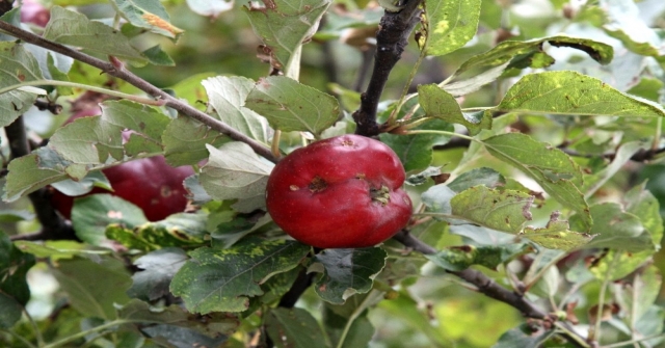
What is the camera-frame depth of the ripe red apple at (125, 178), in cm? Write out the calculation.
Edge pixels: (50, 193), (187, 193)
True span across the view ≈ 8.0 cm
Apparent span = 187 − 50 = 137 px
Focal length ≈ 1870 px
Distance from the camera = focal length × true span ÷ apparent span = 1870 × 8.0 ÷ 137 = 109.2 cm
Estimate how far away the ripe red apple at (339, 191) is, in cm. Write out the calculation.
Edge pixels: (265, 200), (411, 200)
True span across the view ≈ 7.2 cm
Apparent span = 411 − 265 = 146 px
Distance from the camera = focal length × true span ÷ apparent span = 1870 × 7.2 ÷ 146 = 92.2 cm
